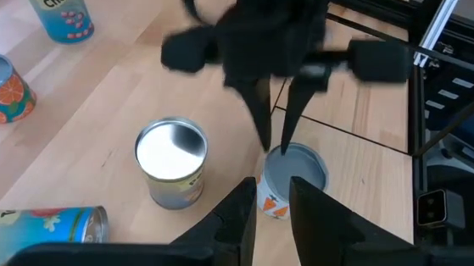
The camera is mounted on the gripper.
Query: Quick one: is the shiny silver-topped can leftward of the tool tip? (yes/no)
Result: yes
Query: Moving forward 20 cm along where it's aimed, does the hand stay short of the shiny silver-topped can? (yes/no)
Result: no
